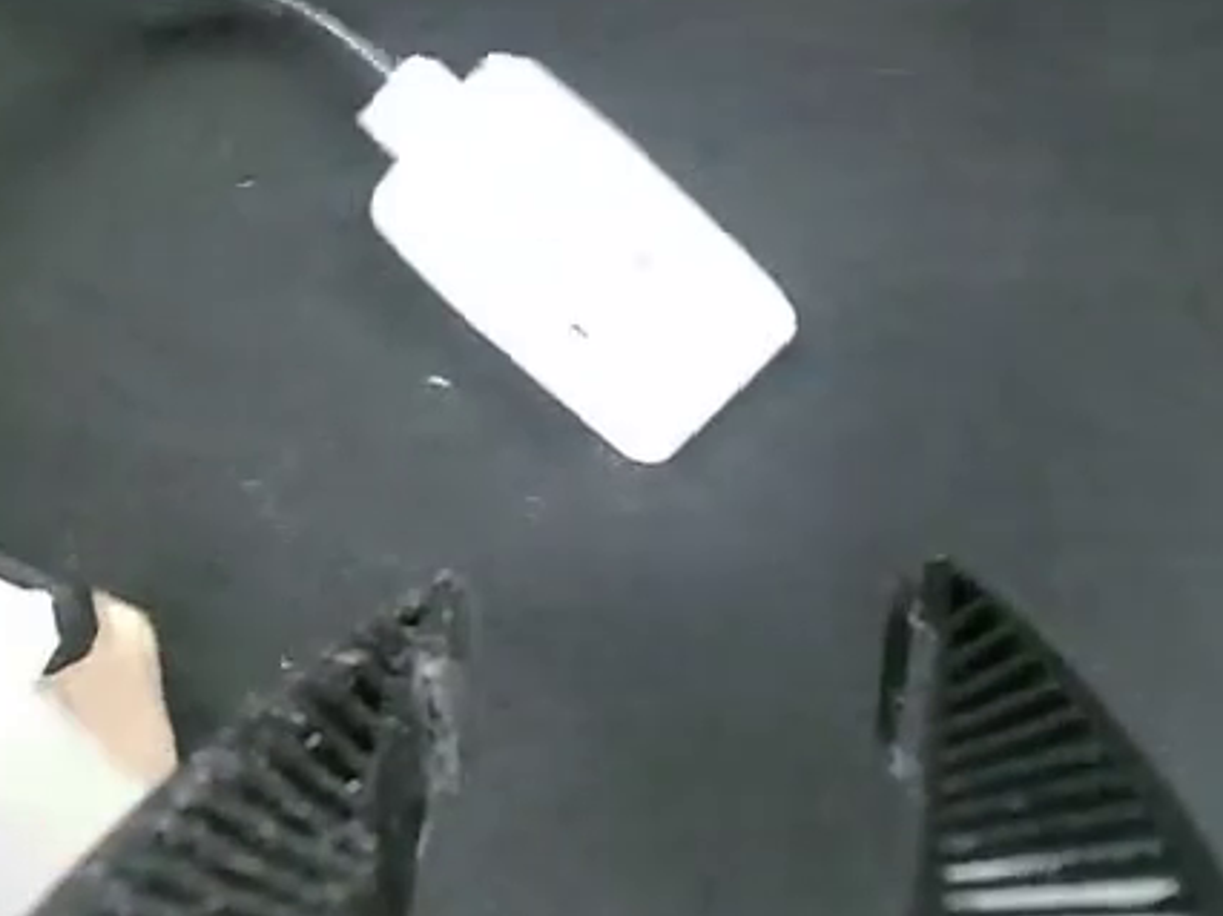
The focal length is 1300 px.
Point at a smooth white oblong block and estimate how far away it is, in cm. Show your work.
Pixel: (581, 256)
Edge pixels: (387, 77), (728, 402)
Size in pixels = √((728 − 387)² + (402 − 77)²) = 471 px
Physical size ≈ 6.7 cm
Depth = focal length × physical size / size in pixels = 1300 × 6.7 / 471 = 18.5 cm
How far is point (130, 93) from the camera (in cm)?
17.2
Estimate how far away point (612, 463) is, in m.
0.198
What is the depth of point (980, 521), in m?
0.206
